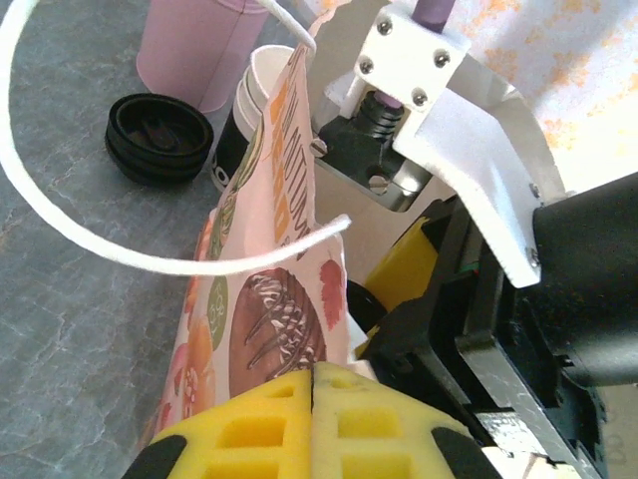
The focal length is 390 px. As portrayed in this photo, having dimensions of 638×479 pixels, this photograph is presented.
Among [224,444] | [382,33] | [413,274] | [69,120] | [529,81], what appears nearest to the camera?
[224,444]

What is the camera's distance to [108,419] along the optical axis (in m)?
0.278

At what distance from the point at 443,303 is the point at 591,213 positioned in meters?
0.047

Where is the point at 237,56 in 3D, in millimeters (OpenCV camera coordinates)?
(-77, -186, 394)

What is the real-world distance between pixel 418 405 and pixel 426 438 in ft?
0.033

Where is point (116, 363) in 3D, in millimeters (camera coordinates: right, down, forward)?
(-150, 94, 296)

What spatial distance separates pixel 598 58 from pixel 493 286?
615 mm

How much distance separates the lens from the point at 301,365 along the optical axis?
0.358 feet

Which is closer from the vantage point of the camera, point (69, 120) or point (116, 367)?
point (116, 367)

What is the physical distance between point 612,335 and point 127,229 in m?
0.346

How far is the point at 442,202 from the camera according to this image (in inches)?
7.27

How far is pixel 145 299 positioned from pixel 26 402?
10.3 cm

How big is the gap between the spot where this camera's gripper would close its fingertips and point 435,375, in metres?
0.033

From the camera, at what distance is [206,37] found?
36.0 cm

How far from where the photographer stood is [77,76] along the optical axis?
0.383 m

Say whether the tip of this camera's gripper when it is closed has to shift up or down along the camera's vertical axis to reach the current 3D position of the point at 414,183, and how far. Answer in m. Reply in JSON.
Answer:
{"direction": "up", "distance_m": 0.051}

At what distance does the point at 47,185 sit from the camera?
32.5cm

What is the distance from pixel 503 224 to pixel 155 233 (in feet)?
1.062

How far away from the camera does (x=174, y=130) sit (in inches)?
15.01

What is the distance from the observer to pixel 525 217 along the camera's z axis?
115 mm

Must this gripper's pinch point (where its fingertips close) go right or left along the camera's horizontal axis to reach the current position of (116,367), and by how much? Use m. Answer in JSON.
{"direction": "left", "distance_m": 0.151}

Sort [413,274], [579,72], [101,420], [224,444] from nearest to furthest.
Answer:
[224,444] < [413,274] < [101,420] < [579,72]

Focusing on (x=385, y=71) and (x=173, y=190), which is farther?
(x=173, y=190)

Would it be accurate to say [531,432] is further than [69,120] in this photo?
No

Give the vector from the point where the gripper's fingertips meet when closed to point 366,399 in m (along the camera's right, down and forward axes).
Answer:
(0.009, -0.005, -0.021)

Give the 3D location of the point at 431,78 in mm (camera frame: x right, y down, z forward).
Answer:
(28, -39, 94)

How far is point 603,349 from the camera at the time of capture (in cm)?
10.1
